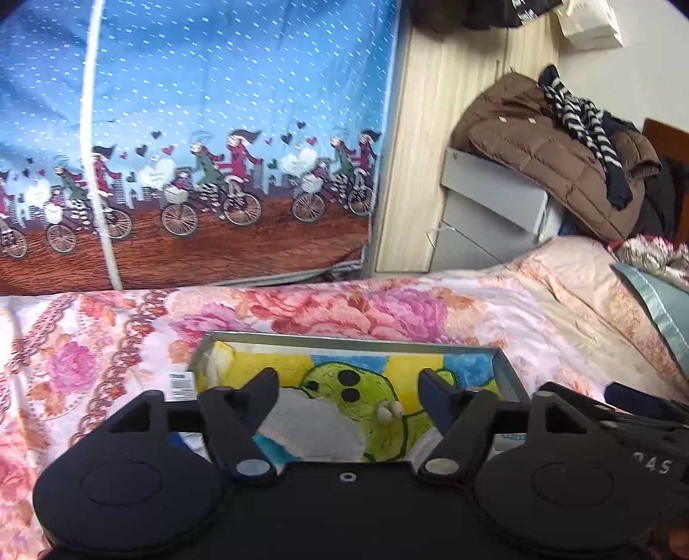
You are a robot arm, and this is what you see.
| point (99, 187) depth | 569 millimetres |
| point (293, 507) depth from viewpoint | 49 millimetres |
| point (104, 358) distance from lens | 292 millimetres |
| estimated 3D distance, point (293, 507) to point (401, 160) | 963 millimetres |
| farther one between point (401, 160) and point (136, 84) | Point (401, 160) |
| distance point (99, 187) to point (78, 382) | 566 millimetres |
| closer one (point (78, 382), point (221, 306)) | Point (78, 382) |
